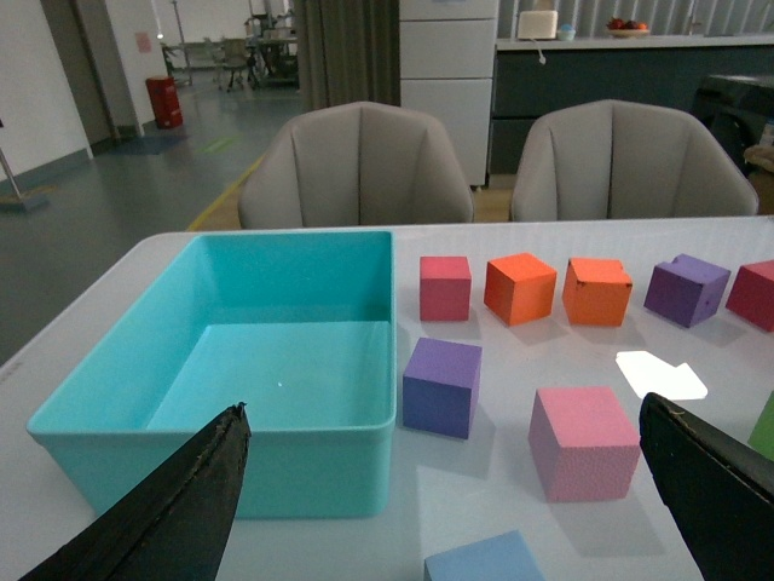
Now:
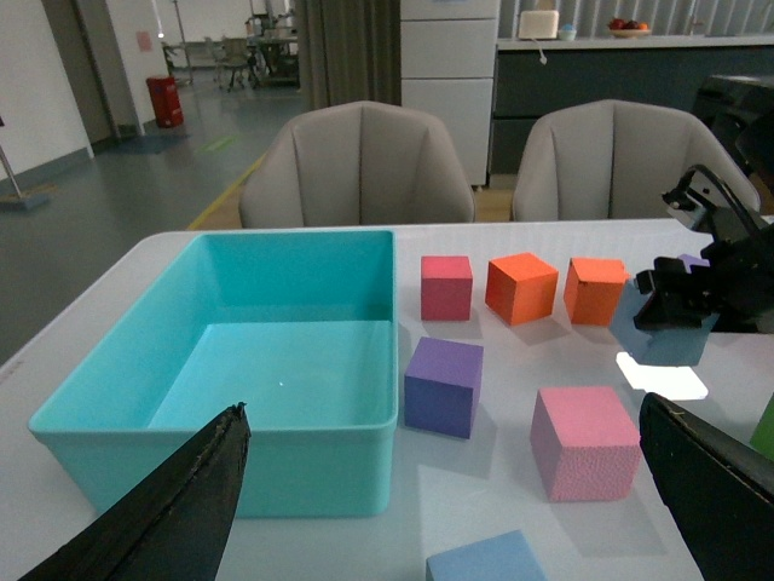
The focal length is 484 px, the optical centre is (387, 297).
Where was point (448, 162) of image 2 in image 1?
[446, 163]
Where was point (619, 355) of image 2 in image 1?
[619, 355]
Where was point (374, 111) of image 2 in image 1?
[373, 112]
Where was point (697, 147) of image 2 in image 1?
[695, 147]
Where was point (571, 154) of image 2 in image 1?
[570, 154]
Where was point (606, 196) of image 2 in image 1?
[605, 197]
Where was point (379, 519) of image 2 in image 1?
[377, 520]
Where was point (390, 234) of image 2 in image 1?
[388, 234]
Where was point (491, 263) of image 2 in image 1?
[490, 263]
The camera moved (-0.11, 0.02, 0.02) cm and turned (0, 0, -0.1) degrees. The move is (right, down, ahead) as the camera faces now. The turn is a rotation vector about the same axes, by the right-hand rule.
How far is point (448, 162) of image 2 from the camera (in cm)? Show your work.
Match in image 1: (446, 163)
Lens distortion: small
Corrected for the turn = (446, 163) rotated by (0, 0, 0.1) degrees = (446, 163)
Shift in x = 446 - 448 = -2 px, too small to triangulate
Depth ~ 98.9 cm
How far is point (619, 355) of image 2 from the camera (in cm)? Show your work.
Match in image 1: (619, 355)
Lens distortion: small
Corrected for the turn = (619, 355) rotated by (0, 0, 0.1) degrees = (619, 355)
Shift in x = 619 - 619 = 0 px, too small to triangulate
Depth ~ 51.7 cm
